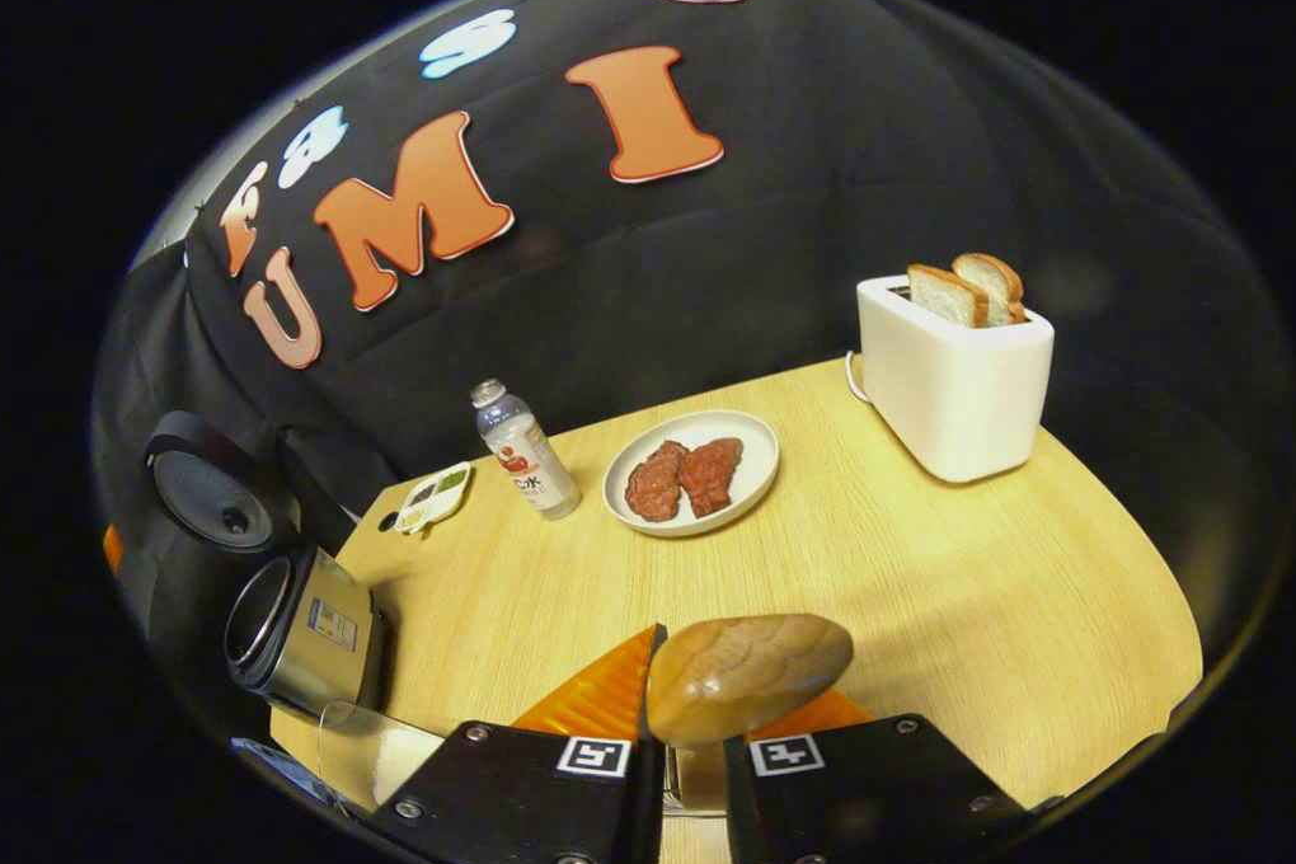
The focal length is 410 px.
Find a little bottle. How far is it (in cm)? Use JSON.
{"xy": [510, 431], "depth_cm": 39.4}
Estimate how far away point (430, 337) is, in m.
0.565
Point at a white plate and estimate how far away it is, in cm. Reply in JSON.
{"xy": [696, 427], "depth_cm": 49.3}
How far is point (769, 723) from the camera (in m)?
0.076
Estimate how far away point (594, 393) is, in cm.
64.5
